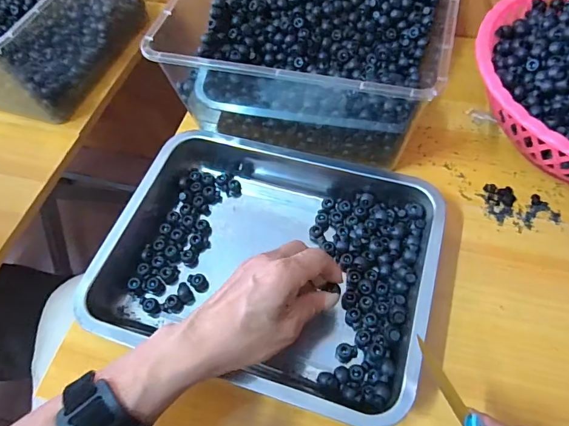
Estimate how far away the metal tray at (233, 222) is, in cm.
41.7
